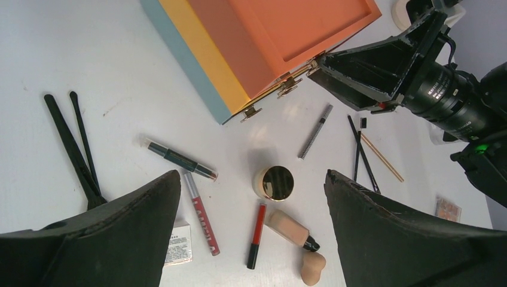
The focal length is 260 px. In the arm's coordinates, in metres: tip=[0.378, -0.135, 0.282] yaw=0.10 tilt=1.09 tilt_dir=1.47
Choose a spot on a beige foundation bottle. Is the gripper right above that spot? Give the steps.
Beige foundation bottle: at (280, 222)
Where the gripper would land: (192, 184)
Error right in the image: about 0.140 m
Error up in the image: about -0.060 m
Image right, in the arm's axes = (cos(yaw), sin(yaw)) = (cos(0.10), sin(0.10)) = (0.995, 0.100)
Image up, in the arm's axes = (-sin(yaw), cos(yaw)) = (-0.100, 0.995)
Move = error right * image right + error up * image up = 0.140 * (0.995, 0.100) + (-0.060) * (-0.100, 0.995) = (0.145, -0.046) m
Target = tip + move = (0.378, -0.135) + (0.145, -0.046) = (0.523, -0.181) m
Length of the move = sqrt(0.145^2 + (-0.046)^2) = 0.152 m
Lined up (within 0.02 m)? 0.152 >= 0.02, so no
